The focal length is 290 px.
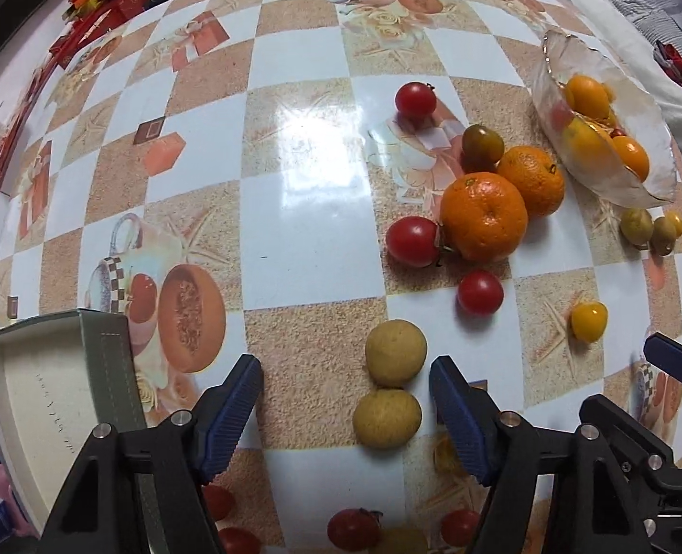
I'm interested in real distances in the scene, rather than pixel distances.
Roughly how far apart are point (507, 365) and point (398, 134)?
127mm

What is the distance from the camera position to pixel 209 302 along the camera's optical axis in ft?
0.420

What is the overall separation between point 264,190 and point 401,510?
0.170 metres

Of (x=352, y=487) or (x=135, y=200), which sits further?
(x=135, y=200)

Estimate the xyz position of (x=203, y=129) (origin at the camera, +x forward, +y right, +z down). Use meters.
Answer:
(0.146, -0.082, -0.088)

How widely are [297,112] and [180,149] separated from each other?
72 mm

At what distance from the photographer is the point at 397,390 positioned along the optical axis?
106 mm

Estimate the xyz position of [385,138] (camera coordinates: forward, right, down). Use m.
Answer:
(0.139, 0.023, -0.071)

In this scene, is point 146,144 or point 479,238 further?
point 146,144

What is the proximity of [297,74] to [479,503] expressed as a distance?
0.263 meters

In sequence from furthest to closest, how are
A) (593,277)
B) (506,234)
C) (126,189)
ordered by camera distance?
1. (126,189)
2. (593,277)
3. (506,234)

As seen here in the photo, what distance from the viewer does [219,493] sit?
4.12 inches

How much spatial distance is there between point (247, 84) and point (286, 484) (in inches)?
8.83

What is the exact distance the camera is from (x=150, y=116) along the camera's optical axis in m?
0.153

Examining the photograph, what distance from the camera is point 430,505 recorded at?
107 mm

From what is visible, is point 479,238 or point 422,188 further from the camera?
point 422,188

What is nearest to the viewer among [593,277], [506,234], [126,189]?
[506,234]

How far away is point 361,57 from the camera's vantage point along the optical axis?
151 mm

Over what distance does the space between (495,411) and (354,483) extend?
0.253ft

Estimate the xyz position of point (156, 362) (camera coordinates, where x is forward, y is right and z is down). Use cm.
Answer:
(12.5, -9.4, 4.3)

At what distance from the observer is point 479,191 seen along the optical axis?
0.101 meters

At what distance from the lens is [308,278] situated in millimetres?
128

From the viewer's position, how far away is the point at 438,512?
0.106 metres
